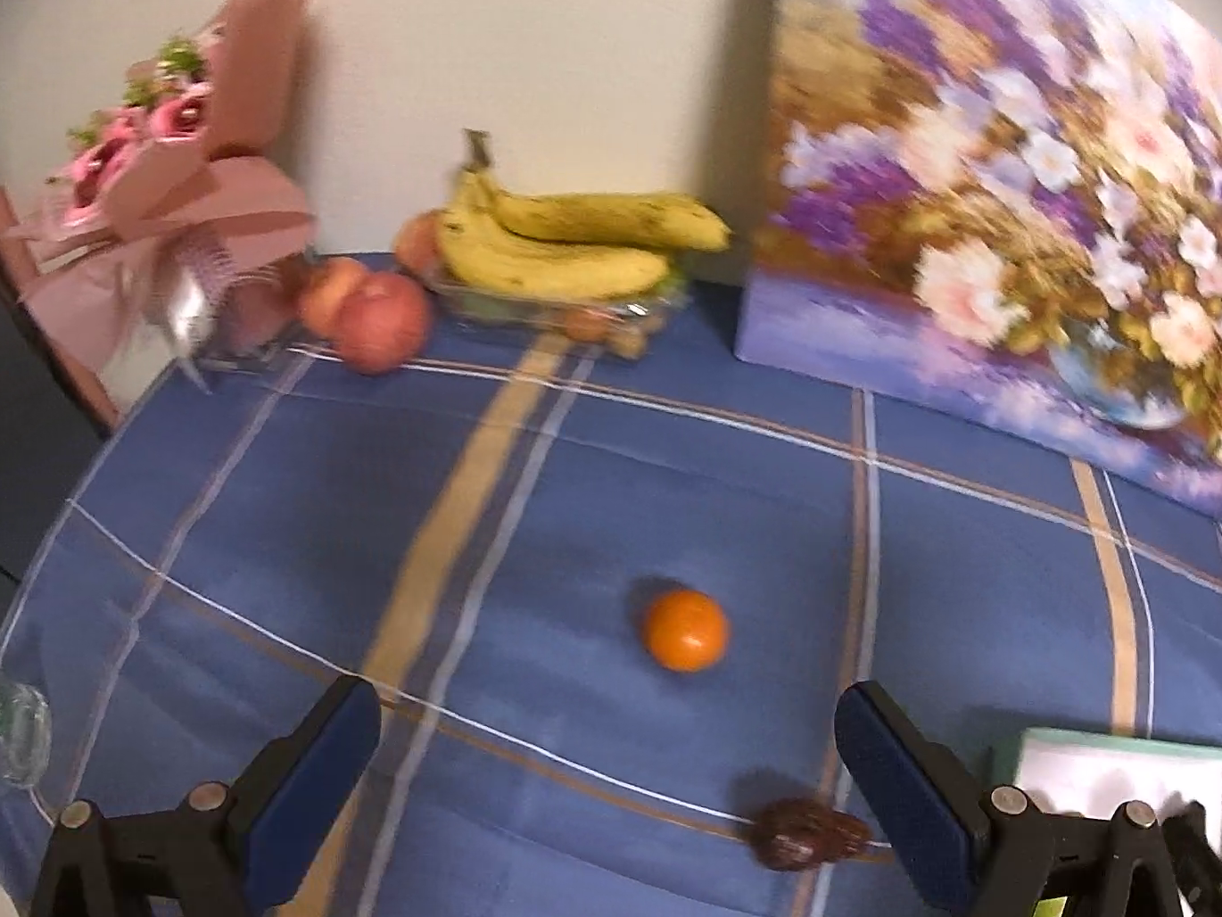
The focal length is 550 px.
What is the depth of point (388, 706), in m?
0.244
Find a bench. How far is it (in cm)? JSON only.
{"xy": [506, 472], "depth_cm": 31.8}
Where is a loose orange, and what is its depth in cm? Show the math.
Location: (684, 630)
Endpoints: (652, 595), (715, 663)
Apparent size = √((715 - 652)² + (663 - 595)²) = 93 px
Real size ≈ 4.3 cm
Distance = focal length × real size / apparent size = 550 × 4.3 / 93 = 25.4 cm
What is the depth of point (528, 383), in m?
0.362
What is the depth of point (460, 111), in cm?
34.5
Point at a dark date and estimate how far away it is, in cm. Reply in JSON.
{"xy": [809, 835], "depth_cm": 18.5}
